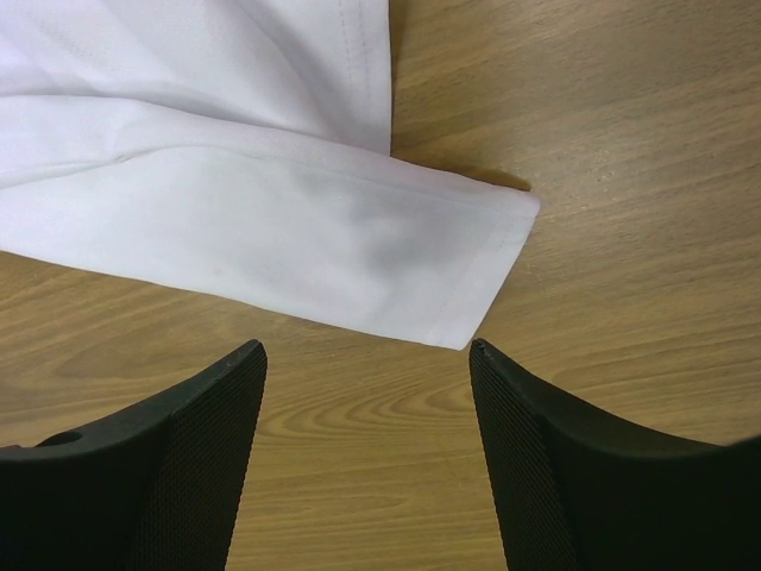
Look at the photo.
- How far are you from the white cloth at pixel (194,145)? Measure from the fingertips. Roughly is fine. Answer in a sentence.
- Measured from the fingertips, the white cloth is 0.11 m away.
